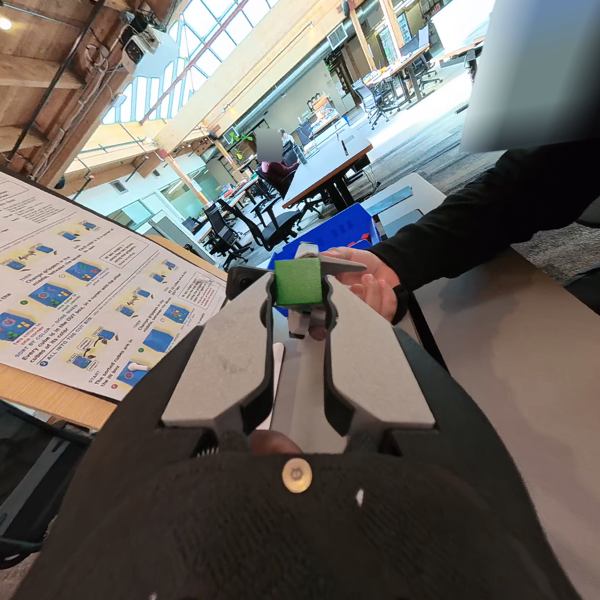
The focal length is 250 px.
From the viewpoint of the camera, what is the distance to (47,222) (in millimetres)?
395

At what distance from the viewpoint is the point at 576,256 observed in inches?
43.92

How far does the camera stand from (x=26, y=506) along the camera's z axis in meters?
1.21

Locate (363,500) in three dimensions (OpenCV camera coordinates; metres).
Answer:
(0.012, 0.037, 0.046)

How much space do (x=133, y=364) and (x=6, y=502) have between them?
1.65 m

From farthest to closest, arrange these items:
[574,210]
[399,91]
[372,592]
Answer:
[399,91], [574,210], [372,592]

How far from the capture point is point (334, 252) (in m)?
0.26

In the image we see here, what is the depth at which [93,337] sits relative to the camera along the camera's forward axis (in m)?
0.33

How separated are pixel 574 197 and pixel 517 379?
0.25 metres

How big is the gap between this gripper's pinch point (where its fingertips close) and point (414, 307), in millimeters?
341

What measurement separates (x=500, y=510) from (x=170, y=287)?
0.48 metres

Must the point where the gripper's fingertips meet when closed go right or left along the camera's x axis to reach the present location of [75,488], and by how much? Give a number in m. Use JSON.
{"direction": "left", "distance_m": 0.045}

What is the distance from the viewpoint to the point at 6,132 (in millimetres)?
3674

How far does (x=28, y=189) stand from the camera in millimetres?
418

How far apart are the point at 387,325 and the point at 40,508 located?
2015 millimetres

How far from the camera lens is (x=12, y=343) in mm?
279

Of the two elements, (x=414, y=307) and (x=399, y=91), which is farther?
(x=399, y=91)

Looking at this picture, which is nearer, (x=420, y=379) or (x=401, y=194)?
(x=420, y=379)

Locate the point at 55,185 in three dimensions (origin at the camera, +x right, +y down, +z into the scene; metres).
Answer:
(-4.634, -2.162, 4.765)

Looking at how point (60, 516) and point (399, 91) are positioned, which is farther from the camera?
point (399, 91)

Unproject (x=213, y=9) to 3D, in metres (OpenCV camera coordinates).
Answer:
(-1.684, -5.641, 4.889)

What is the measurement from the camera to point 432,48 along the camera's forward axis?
4.15 metres

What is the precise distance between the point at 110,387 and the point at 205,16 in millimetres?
7504

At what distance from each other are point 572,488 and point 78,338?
52.0 cm

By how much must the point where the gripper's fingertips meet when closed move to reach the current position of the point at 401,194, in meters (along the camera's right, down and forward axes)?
(0.310, -0.307, 0.614)

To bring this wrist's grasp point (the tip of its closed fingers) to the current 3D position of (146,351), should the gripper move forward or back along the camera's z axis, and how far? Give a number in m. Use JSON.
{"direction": "forward", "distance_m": 0.199}

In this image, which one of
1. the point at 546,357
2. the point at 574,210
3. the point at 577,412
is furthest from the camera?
the point at 574,210
